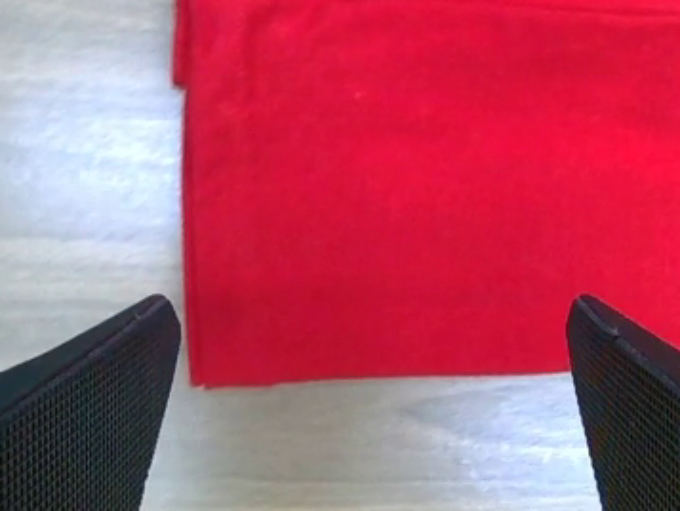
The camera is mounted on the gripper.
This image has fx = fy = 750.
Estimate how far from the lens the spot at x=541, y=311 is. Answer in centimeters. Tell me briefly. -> The camera is separated from the spot at x=541, y=311 by 25.7 centimeters.
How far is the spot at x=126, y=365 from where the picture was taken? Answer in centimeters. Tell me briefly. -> The spot at x=126, y=365 sits 12.8 centimeters from the camera.
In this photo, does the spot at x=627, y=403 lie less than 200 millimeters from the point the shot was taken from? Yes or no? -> yes
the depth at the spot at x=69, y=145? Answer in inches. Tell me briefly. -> Along the camera's viewing axis, the spot at x=69, y=145 is 9.6 inches out.
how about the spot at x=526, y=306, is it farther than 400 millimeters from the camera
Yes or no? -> no
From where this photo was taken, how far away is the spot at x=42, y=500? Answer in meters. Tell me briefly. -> Along the camera's viewing axis, the spot at x=42, y=500 is 0.100 meters out.
